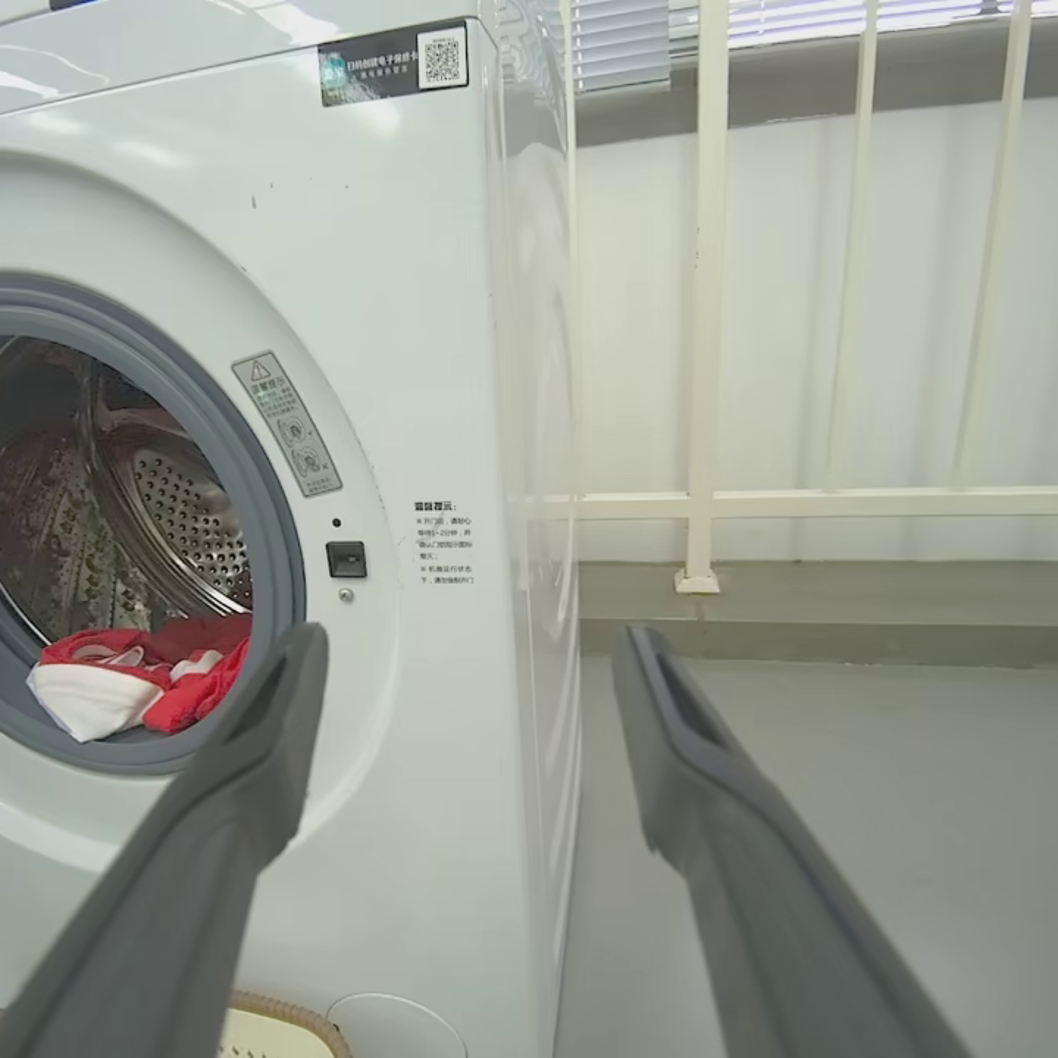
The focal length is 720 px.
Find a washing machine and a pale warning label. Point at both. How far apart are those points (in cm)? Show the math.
Washing machine: at (85, 274), depth ≈ 36.8 cm
Pale warning label: at (262, 376), depth ≈ 36.7 cm
Offset in the image plane ≈ 10.6 cm
Depth offset = 36.8 − 36.7 = 0.1 cm
Distance = √(offset in the image plane² + depth offset²) = √(10.6² + 0.1²) = 10.6 cm
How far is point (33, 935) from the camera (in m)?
0.552
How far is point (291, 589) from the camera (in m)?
0.407
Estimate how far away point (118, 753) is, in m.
0.490
